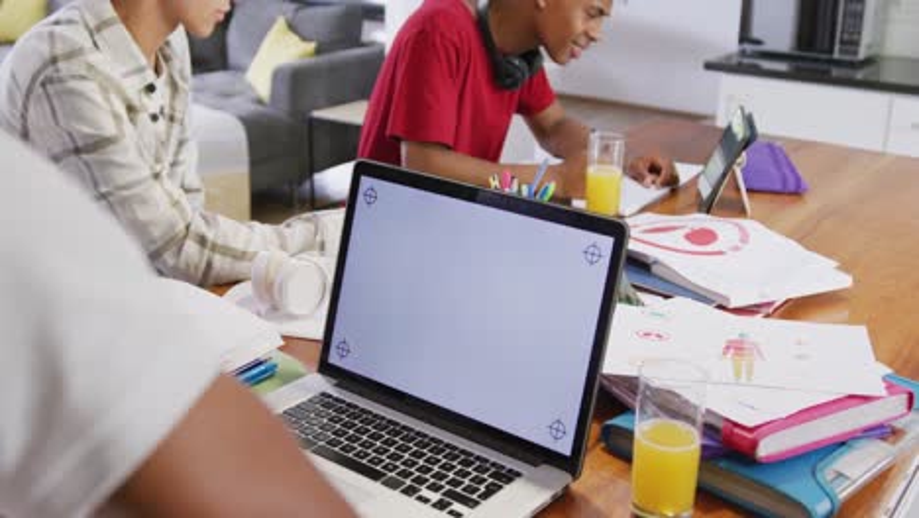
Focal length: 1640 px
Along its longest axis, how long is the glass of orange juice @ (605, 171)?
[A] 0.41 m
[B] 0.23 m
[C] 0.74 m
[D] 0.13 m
[D] 0.13 m
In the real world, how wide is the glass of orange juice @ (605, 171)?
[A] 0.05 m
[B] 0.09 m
[A] 0.05 m
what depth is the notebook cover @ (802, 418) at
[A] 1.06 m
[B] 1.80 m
[B] 1.80 m
